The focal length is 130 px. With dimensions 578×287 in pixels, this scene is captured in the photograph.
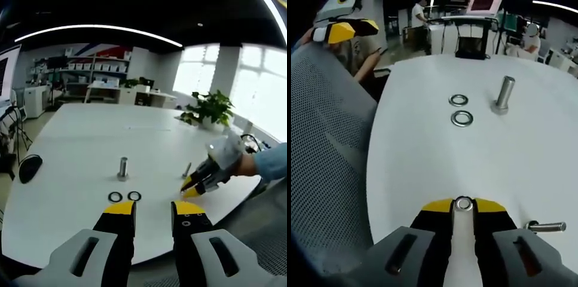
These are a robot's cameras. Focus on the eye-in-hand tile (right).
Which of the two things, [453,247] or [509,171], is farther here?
[509,171]

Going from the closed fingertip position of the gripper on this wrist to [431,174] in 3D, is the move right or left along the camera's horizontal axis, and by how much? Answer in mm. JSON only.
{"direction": "left", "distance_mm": 40}

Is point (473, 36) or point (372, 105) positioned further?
point (473, 36)

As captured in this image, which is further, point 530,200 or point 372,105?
point 372,105

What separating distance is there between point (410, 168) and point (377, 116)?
136 millimetres

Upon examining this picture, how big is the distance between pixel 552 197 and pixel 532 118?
15.3cm

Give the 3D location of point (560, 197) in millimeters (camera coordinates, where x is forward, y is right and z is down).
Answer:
(101, 175, 81)

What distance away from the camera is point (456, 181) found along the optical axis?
0.145m

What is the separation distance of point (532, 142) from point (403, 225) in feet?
0.729

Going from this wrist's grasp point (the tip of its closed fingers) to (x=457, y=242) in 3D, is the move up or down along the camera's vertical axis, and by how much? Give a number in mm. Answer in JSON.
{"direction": "down", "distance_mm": 52}

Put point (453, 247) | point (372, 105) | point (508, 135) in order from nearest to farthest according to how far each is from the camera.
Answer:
point (453, 247)
point (508, 135)
point (372, 105)

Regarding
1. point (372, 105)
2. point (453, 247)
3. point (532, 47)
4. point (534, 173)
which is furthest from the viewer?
point (532, 47)

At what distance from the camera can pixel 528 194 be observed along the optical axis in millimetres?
118

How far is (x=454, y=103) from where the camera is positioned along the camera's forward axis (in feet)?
0.727

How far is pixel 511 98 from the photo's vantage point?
223 mm

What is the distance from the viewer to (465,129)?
187 mm

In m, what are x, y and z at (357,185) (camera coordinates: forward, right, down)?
(0.171, -0.129, 0.067)

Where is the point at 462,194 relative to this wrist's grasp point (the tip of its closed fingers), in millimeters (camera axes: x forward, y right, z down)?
(12, -5, 4)

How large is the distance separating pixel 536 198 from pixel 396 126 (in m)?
0.237

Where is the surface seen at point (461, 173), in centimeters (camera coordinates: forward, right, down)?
(15.0, 3.3, 3.7)

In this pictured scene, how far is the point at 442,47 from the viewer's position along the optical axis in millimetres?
747

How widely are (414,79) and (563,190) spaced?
1.293ft

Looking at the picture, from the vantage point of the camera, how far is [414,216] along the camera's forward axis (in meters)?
0.127

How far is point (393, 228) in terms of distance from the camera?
0.121m

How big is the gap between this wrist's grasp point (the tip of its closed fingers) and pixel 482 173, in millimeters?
36

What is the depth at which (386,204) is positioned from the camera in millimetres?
138

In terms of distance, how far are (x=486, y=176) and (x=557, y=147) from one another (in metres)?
0.156
